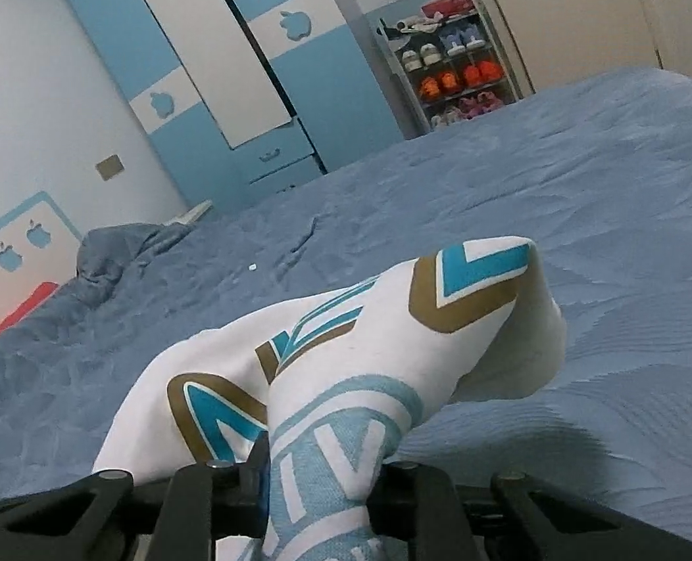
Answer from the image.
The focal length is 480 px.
<question>The bedspread at (642, 281) — depth?
[A] 37 centimeters
[B] 18 centimeters</question>
<answer>A</answer>
<question>How far from the camera would you say the blue-and-white wardrobe at (234, 52) is?
[A] 205 centimeters
[B] 132 centimeters
[C] 319 centimeters</question>
<answer>A</answer>
<question>the depth at the spot at pixel (45, 192)?
[A] 83 centimeters
[B] 330 centimeters
[C] 165 centimeters</question>
<answer>C</answer>
<question>For the log: distance between the bedspread at (642, 281) and the spot at pixel (189, 110)?
[A] 227 centimeters
[B] 109 centimeters
[C] 157 centimeters</question>
<answer>A</answer>
<question>Of the spot at pixel (423, 125) and the garment at (346, 386), which one is farther from the camera?
[A] the garment at (346, 386)
[B] the spot at pixel (423, 125)</question>
<answer>B</answer>
